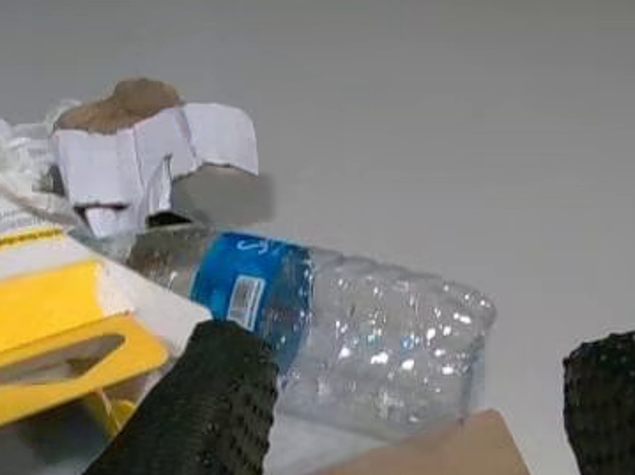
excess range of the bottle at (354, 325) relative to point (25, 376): 50 mm
